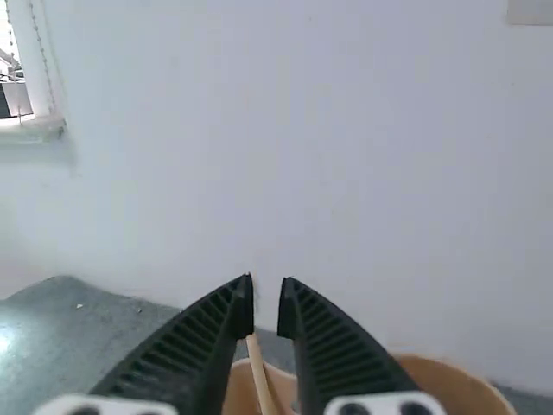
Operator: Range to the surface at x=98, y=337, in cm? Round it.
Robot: I'd estimate 55 cm.
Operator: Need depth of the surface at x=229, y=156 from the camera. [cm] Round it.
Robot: I'd say 47 cm.
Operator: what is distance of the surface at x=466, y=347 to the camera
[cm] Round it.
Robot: About 43 cm.
